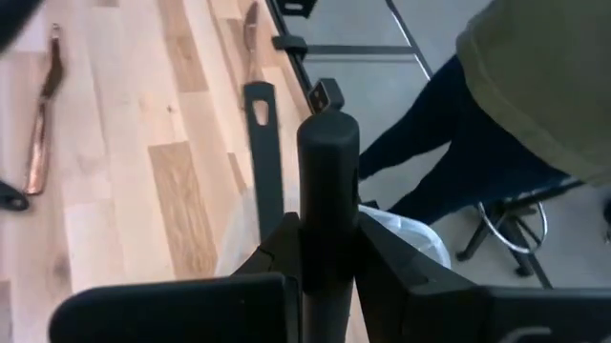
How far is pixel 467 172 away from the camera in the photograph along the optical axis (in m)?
0.766

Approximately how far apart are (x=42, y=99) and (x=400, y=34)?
2.259 m

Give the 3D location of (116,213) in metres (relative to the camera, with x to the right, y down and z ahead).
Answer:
(-0.208, 0.043, 0.336)

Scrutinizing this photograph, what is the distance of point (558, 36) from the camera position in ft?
1.474

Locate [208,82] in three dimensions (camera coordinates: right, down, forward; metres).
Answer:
(-0.143, -0.134, 0.447)

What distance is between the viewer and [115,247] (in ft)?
1.058

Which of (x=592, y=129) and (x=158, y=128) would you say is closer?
(x=158, y=128)

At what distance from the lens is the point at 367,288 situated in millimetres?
84

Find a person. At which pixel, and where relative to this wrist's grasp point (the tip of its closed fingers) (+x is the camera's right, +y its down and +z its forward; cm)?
(516,104), offset (36.4, -14.6, 44.0)

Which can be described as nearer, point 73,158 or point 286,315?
point 286,315

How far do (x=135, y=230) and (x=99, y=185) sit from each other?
65 millimetres

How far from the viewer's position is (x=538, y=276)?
1630 mm

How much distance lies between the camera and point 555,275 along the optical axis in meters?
1.671

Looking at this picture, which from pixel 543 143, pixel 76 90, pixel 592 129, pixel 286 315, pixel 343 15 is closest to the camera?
pixel 286 315

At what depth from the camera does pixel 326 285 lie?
9.1 centimetres

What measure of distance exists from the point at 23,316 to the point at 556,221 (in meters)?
2.370

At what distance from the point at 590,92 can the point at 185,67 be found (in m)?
0.595

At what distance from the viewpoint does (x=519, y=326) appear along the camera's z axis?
0.121ft
